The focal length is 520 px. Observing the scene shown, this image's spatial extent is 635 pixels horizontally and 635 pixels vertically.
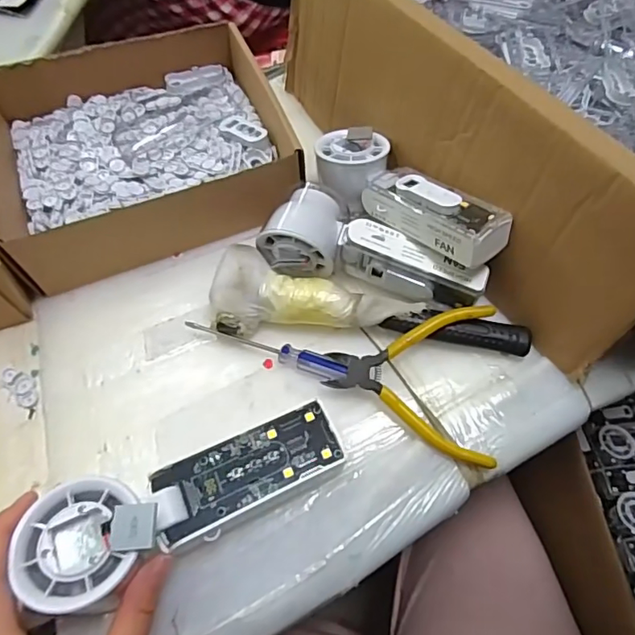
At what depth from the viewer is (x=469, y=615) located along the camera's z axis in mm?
494

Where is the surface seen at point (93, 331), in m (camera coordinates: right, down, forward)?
(-0.154, 0.008, 0.398)

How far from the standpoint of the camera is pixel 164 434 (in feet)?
1.184

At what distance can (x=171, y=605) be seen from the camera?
318mm

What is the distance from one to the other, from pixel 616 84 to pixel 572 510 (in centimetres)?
41.1

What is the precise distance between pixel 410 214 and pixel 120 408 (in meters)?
0.232

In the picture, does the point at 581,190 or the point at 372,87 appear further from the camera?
the point at 372,87

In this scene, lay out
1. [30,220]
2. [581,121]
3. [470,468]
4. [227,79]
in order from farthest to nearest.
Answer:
[227,79] → [30,220] → [470,468] → [581,121]

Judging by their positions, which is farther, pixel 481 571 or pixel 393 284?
pixel 481 571

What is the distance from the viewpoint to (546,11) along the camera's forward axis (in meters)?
0.439

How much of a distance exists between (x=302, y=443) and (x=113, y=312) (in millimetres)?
177

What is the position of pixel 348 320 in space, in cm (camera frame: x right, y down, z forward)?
(2.3, 0.1, 36.9)

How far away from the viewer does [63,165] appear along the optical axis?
1.474ft

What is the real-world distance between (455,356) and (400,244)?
0.091m

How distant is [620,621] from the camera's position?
472 millimetres

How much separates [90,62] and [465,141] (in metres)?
0.322

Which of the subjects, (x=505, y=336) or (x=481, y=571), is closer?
(x=505, y=336)

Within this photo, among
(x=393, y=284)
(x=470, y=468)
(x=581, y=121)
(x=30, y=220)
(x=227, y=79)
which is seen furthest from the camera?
(x=227, y=79)

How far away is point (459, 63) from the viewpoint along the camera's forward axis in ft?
1.035

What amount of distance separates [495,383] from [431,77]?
21.8cm

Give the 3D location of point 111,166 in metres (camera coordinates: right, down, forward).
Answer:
(-0.167, -0.127, 0.451)

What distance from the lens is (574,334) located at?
33.9 cm

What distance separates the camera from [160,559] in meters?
0.298
